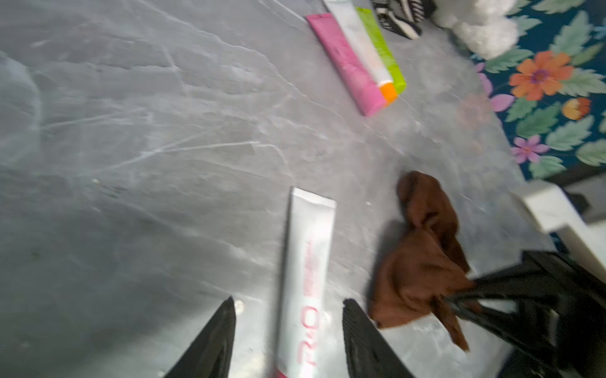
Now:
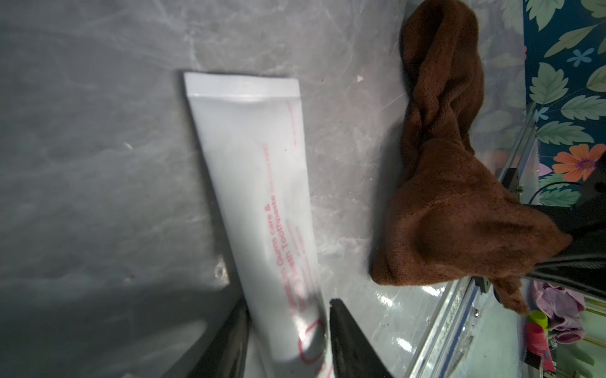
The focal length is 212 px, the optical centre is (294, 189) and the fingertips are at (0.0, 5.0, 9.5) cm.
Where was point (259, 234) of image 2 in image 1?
[300, 251]
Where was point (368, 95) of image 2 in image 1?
[373, 212]
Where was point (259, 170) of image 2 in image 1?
[308, 226]
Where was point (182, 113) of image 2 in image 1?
[287, 202]
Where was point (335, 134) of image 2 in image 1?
[352, 227]
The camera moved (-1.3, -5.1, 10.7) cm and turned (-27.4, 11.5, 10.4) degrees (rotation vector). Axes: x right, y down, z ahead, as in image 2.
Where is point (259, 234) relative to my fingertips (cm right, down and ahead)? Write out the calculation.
In image 1: (300, 251)
Lens distortion: small, but non-square pixels can throw off triangulation
Depth by eye ≈ 8.8 cm
Right of the camera ≈ -1.5 cm
Down from the camera ≈ 1.7 cm
From the fingertips = (right, down, depth) - fingertips = (-1.5, 1.7, 8.8) - (0.0, 5.0, 9.5) = (-1.5, -3.3, -0.7) cm
Would closing now pinch that exact spot? no
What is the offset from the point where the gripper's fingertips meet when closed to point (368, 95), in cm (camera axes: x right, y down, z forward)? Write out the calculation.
In image 1: (373, 212)
Lens distortion: small
With the camera's turn undone = (373, 212) rotated by (27.4, -11.5, -10.4) degrees = (324, 97)
Disparity in x = 324 - 368 = -44 px
Pixels from centre = 324 - 294 = 30 px
Depth = (focal length × move right - pixels from centre × move ahead) / disparity = (212 × (-1.3) - 30 × 10.7) / (-44) = (-275.6 - 321) / (-44) = -596.6 / (-44) = 13.6 cm
Right of the camera ≈ 4.7 cm
Down from the camera ≈ -5.7 cm
From the fingertips = (right, down, depth) - fingertips = (4.7, -5.7, 13.6) - (0.0, 5.0, 9.5) = (4.7, -10.7, 4.1) cm
Would closing now pinch that exact spot? no
